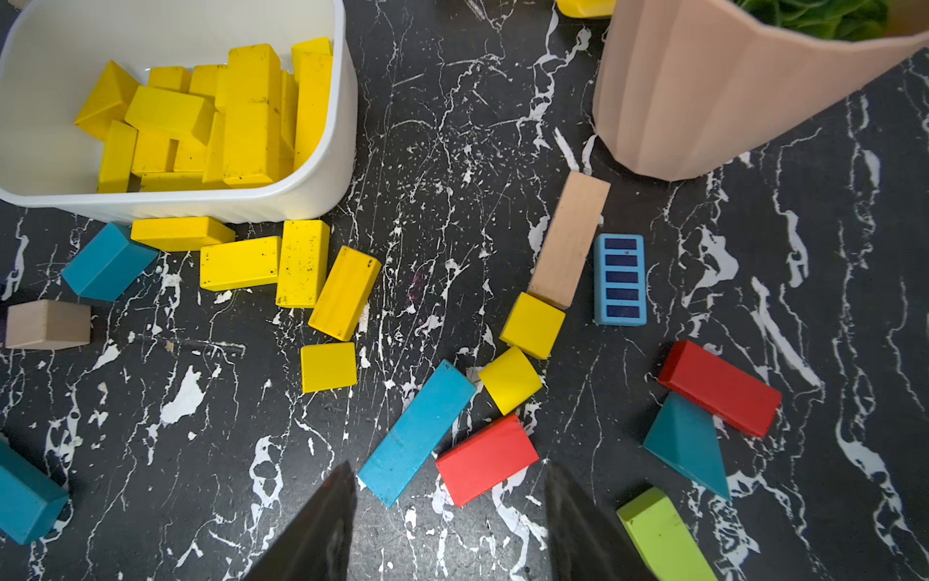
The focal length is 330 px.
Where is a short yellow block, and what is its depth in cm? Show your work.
Position in the image: (350, 283)
Edge pixels: (324, 285), (365, 302)
Size in pixels = √((365 - 324)² + (302 - 285)²) = 44 px
Actual size ≈ 3.2 cm
Depth = focal length · actual size / size in pixels = 330 · 3.2 / 44 = 24.0 cm
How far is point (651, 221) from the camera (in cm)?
23.8
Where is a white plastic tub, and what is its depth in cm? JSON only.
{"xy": [66, 37], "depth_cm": 24.0}
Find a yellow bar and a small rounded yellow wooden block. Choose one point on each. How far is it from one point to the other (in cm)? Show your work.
Yellow bar: at (305, 247), depth ≈ 23.9 cm
Small rounded yellow wooden block: at (511, 380), depth ≈ 20.1 cm
Difference across the image ≈ 16.6 cm
Depth difference = 23.9 - 20.1 = 3.8 cm
Total distance = √(difference across the image² + depth difference²) = √(16.6² + 3.8²) = 17.0 cm
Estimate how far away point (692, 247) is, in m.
0.233
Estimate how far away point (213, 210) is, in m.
0.220
